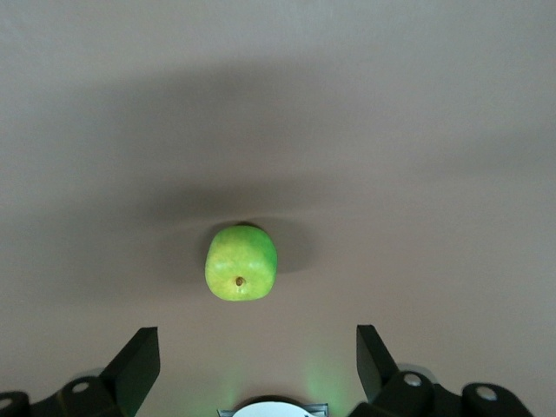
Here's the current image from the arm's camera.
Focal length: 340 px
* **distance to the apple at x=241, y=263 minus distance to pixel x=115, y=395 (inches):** 9
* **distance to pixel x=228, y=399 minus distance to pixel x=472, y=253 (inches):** 6
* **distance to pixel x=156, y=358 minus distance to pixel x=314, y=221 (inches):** -9
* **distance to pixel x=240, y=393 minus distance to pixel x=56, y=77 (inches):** 9
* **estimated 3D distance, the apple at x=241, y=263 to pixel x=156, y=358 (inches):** 8
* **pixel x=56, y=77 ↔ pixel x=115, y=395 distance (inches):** 12
